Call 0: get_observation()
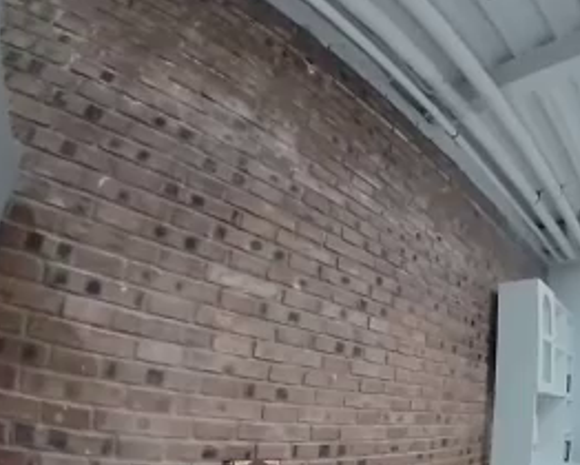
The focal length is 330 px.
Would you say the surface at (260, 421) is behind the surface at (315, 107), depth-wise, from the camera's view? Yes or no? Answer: No.
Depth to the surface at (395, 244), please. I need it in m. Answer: 1.37
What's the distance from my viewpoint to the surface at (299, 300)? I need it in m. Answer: 1.06
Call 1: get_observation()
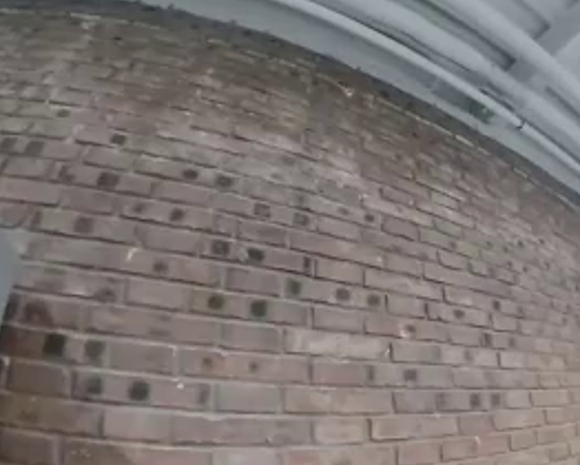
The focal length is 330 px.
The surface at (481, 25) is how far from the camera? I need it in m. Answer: 1.03
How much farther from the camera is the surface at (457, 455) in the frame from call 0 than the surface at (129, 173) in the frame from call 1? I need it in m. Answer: 0.46
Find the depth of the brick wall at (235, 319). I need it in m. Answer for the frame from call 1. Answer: 0.65
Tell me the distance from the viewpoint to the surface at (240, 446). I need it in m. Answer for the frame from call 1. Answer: 0.52
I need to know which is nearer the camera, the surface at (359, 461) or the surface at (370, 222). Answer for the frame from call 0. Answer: surface at (359, 461)
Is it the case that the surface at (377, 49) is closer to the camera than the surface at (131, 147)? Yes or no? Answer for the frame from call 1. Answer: No.
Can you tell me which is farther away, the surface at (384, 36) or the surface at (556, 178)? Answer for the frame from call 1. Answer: surface at (556, 178)
